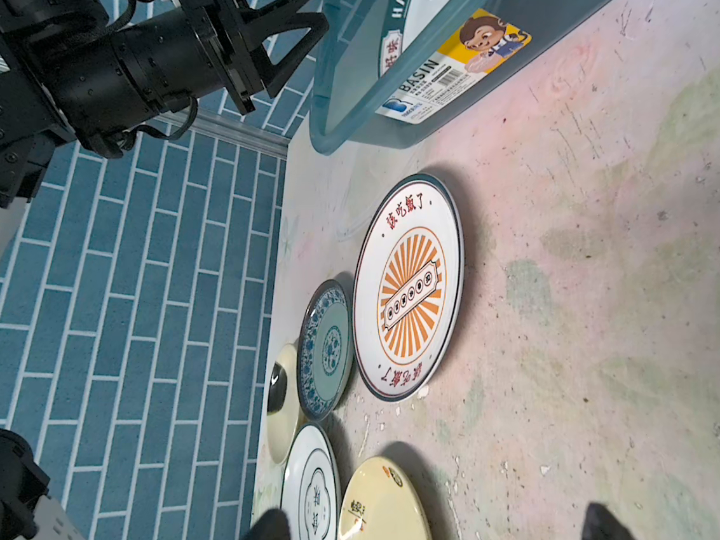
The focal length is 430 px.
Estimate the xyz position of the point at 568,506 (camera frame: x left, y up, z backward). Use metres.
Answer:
(-0.107, -0.112, -0.203)

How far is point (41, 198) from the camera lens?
768mm

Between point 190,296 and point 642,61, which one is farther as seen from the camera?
point 190,296

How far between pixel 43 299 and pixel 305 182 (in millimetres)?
433

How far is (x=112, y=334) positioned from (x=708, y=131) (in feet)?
2.701

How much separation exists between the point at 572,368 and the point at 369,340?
0.230 m

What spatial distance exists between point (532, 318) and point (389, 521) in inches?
8.21

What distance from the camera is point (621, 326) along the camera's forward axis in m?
0.192

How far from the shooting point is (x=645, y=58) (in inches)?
7.97

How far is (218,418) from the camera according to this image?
2.614 feet

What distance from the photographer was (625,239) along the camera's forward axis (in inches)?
7.77

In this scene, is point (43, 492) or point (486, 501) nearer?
point (486, 501)

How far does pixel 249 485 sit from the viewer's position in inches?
31.15

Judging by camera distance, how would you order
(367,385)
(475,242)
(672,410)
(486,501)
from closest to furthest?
(672,410) → (486,501) → (475,242) → (367,385)

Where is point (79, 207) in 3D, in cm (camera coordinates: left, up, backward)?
(45.5, 9.6, -78.7)

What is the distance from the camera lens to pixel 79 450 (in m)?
0.710

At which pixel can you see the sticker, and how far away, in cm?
(451, 73), 28.7 cm

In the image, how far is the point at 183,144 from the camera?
2.903 ft
